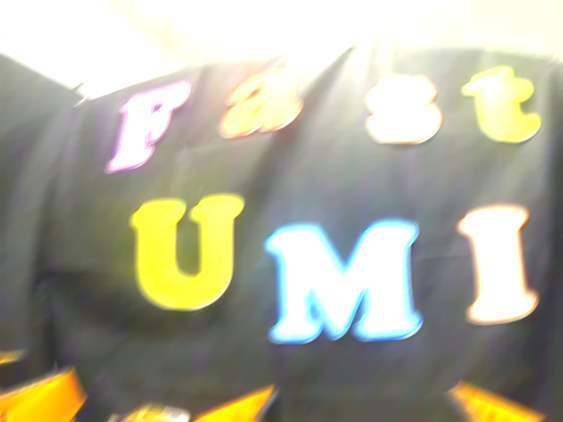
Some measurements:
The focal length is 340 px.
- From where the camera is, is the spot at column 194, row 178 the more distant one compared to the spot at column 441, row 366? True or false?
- true
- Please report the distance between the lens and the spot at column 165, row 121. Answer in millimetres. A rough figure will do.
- approximately 954 mm
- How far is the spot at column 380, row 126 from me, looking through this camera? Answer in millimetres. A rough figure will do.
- approximately 868 mm
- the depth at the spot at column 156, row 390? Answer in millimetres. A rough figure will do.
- approximately 770 mm
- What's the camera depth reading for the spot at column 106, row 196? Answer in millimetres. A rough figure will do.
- approximately 882 mm
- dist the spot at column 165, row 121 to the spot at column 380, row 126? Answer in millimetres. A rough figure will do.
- approximately 644 mm
